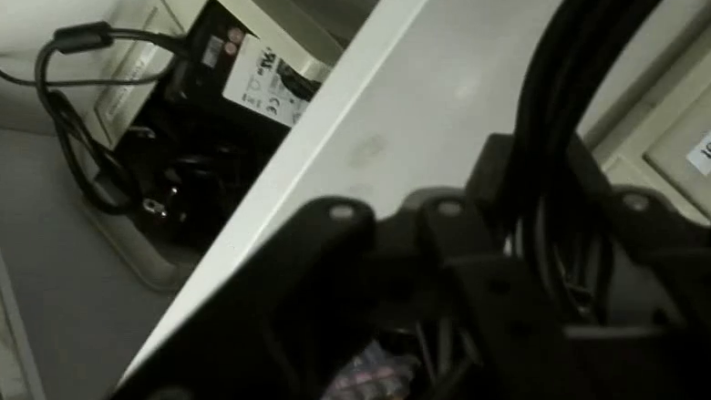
Q1. For my depth test, please say which of the spot at column 168, row 159 and the spot at column 454, row 44 is the farther object.
(A) the spot at column 168, row 159 (B) the spot at column 454, row 44
A1. (A) the spot at column 168, row 159

Q2. How far off is the spot at column 168, row 159 from the spot at column 273, row 81?
(A) 6 centimetres (B) 13 centimetres
A2. (B) 13 centimetres

Q3. depth check: the spot at column 376, row 155 vs the spot at column 613, row 365, which is farther
(A) the spot at column 613, row 365 (B) the spot at column 376, row 155
A3. (B) the spot at column 376, row 155

Q4. More than 20 centimetres between the camera and the spot at column 410, row 171?
(A) Yes (B) No
A4. (A) Yes

Q5. Camera-to-spot at column 23, row 32 range?
(A) 29 centimetres (B) 51 centimetres
A5. (B) 51 centimetres

Q6. Find the depth of the spot at column 273, row 81.
(A) 46 centimetres (B) 68 centimetres
A6. (A) 46 centimetres

